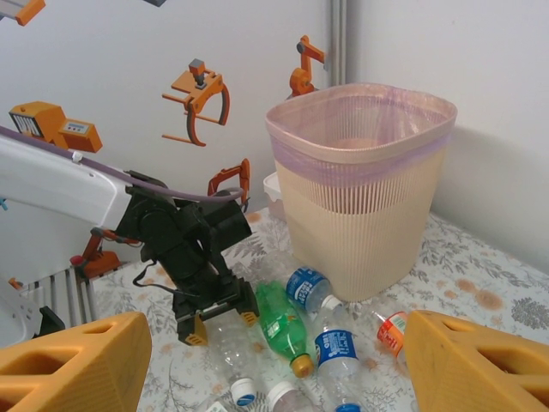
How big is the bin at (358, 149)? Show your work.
True size ≈ 35.4 cm
Edge pixels: (317, 270), (370, 84)
Apparent size = √((370 − 317)² + (270 − 84)²) = 193 px
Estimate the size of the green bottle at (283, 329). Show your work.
True size ≈ 16.3 cm
Edge pixels: (260, 283), (306, 375)
Apparent size = √((306 − 260)² + (375 − 283)²) = 103 px
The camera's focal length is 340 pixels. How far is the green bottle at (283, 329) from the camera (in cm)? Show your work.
Distance = focal length × true size ÷ apparent size = 340 × 16.3 ÷ 103 = 53.8 cm
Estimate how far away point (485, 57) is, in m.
0.605
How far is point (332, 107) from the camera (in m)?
0.638
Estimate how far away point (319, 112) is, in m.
0.628
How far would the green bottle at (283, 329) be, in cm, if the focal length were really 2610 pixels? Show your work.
Distance = focal length × true size ÷ apparent size = 2610 × 16.3 ÷ 103 = 413.0 cm
